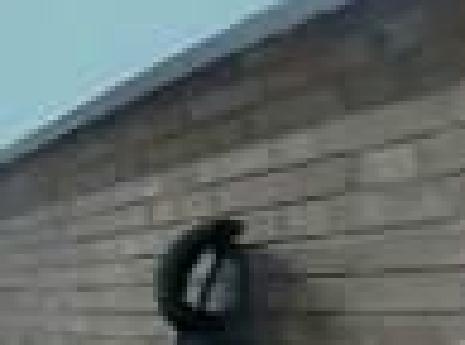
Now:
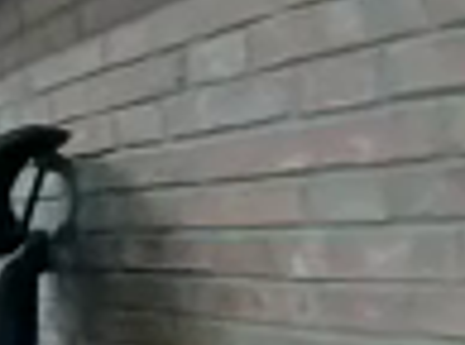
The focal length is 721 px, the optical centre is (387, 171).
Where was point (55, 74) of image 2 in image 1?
[220, 171]
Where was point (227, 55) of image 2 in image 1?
[398, 163]
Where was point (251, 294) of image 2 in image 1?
out of view
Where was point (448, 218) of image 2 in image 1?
out of view
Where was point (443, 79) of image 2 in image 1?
out of view
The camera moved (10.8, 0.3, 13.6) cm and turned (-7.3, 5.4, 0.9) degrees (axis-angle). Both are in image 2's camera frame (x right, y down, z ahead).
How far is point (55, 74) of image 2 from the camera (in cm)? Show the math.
Match in image 1: (220, 171)
Lens distortion: too large to triangulate
Estimated depth: about 106.4 cm
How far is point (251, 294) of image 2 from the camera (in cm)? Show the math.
Match in image 1: out of view, so can't triangulate
Estimated depth: about 83.4 cm
